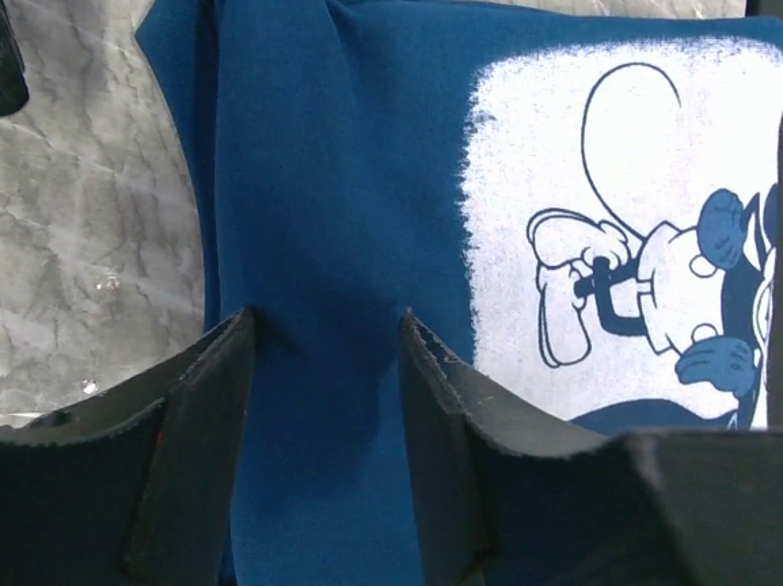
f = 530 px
**if the hand moves 2 centimeters straight ahead, does it still fall short of the blue t-shirt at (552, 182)**
yes

**In the photo, does the blue t-shirt appear to the left of the hand?**
no

